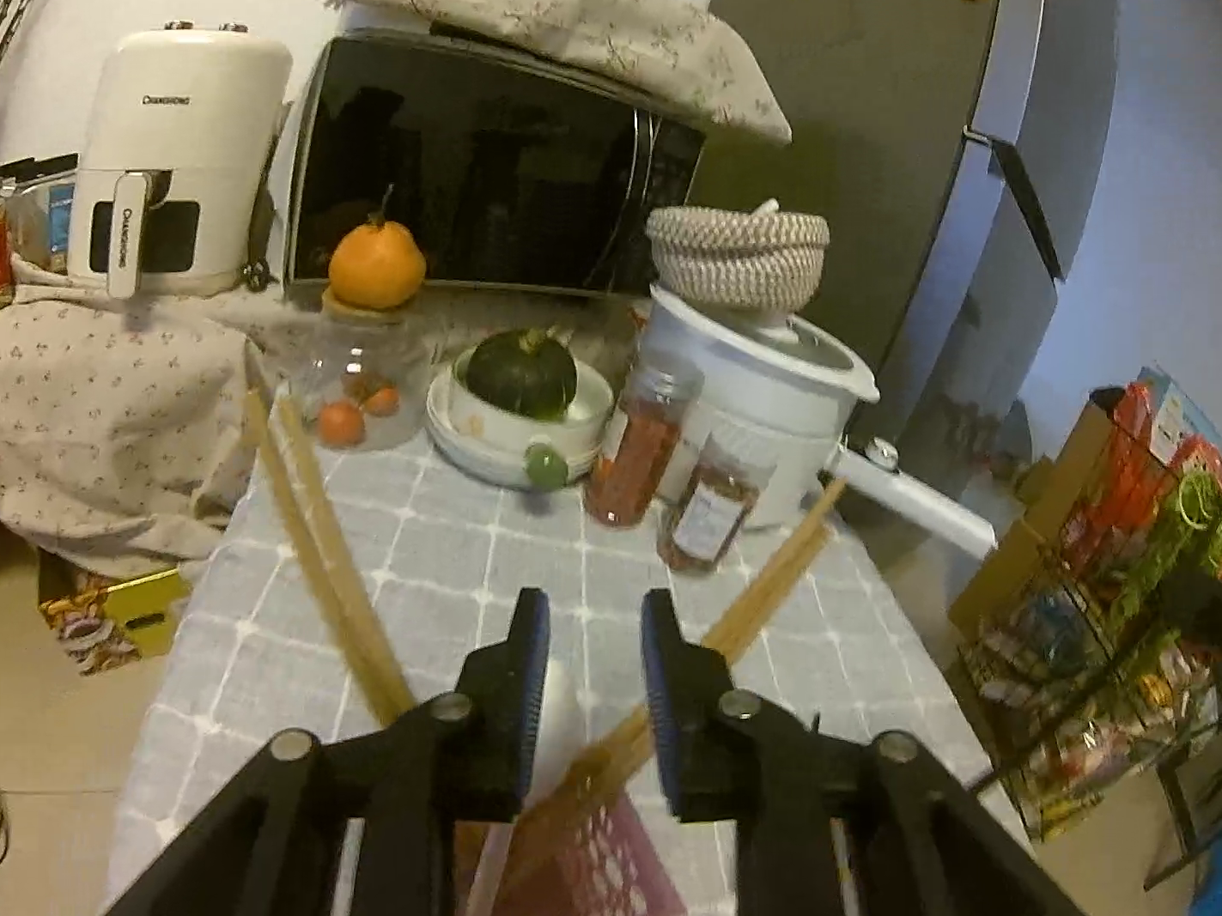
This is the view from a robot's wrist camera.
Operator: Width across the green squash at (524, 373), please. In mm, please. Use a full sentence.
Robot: The real width of the green squash at (524, 373) is roughly 96 mm.
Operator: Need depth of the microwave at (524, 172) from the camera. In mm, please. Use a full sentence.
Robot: The camera is separated from the microwave at (524, 172) by 467 mm.
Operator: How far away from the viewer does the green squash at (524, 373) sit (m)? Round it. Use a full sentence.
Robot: The estimated depth of the green squash at (524, 373) from the camera is 0.44 m.
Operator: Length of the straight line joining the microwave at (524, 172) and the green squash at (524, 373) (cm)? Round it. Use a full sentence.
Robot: The straight-line distance between the microwave at (524, 172) and the green squash at (524, 373) is 22 cm.
